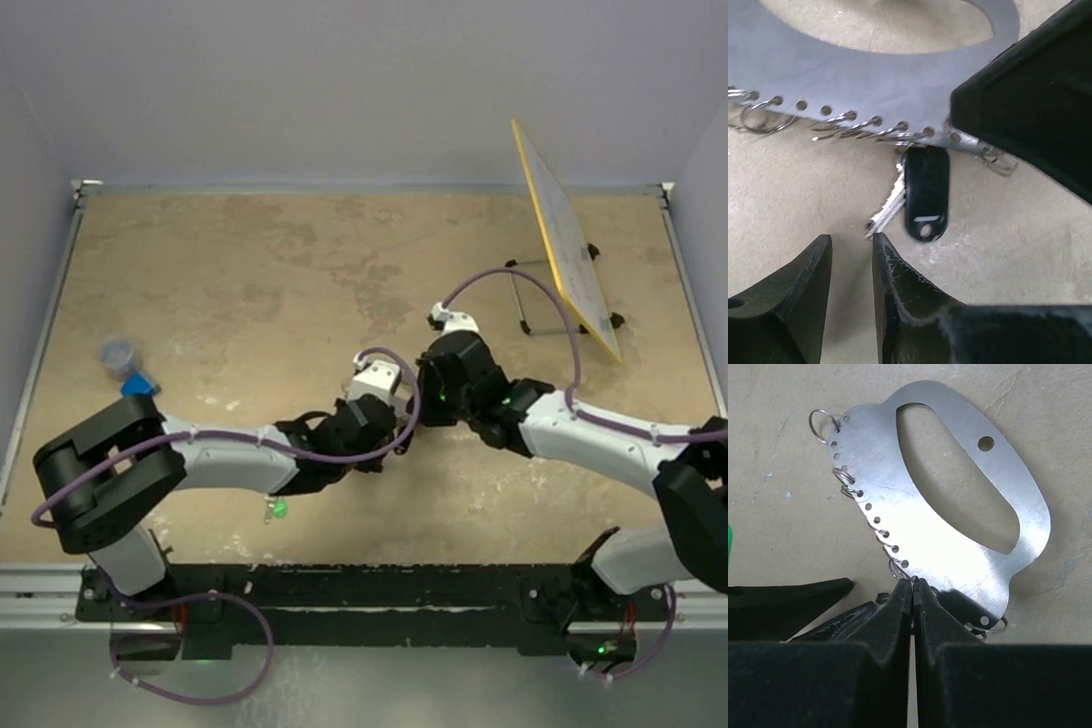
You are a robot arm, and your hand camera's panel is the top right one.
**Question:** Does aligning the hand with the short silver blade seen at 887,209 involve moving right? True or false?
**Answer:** True.

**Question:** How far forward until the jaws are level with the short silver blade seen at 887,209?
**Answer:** 14 mm.

